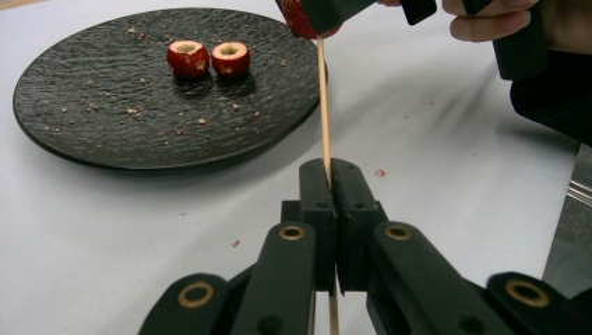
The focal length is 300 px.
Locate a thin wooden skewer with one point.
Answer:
(324, 105)

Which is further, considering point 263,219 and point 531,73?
point 531,73

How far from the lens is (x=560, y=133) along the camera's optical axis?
22.6cm

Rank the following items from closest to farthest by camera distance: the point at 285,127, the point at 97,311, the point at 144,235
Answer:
the point at 97,311 → the point at 144,235 → the point at 285,127

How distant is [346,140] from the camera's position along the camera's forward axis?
0.21 metres

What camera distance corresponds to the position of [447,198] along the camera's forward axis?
0.18 m

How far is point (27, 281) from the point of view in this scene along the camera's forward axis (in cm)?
13.6

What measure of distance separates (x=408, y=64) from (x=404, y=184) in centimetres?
15.2

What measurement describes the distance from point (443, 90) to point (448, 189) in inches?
4.46

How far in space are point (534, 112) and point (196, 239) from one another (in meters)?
0.23

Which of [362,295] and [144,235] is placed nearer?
[362,295]

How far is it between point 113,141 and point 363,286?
162mm

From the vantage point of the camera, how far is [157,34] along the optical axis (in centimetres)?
26.7

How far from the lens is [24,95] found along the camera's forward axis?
0.19m

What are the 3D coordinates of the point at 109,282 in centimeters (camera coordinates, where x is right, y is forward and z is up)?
(-8.5, 13.7, -5.3)

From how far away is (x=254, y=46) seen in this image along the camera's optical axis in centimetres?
26.5

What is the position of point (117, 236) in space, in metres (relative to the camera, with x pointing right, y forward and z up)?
(-0.090, 0.153, -0.035)

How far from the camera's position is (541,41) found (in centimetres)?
17.9
